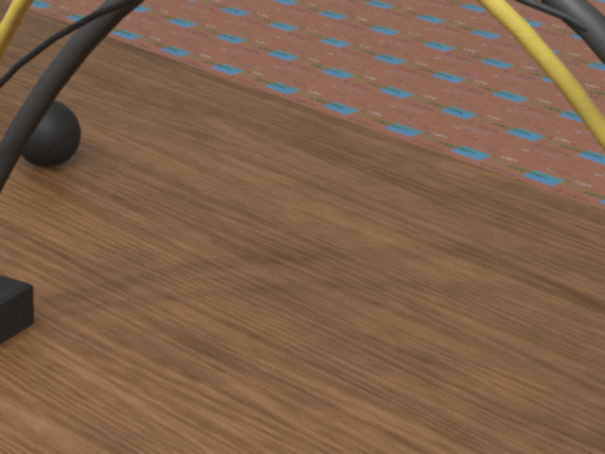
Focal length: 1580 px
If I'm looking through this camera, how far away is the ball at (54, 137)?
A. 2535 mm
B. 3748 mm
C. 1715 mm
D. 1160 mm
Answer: D
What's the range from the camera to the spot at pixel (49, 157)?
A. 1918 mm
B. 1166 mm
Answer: B
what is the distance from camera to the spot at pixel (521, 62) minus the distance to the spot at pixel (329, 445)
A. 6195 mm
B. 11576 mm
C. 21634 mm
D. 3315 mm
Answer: D
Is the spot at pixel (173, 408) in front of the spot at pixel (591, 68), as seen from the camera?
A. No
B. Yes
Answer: B
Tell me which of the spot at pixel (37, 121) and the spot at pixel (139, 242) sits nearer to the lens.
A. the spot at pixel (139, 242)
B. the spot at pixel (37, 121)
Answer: B
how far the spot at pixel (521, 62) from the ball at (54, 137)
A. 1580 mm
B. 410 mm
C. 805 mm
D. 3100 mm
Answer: D
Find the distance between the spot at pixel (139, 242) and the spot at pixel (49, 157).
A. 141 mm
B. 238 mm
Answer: A
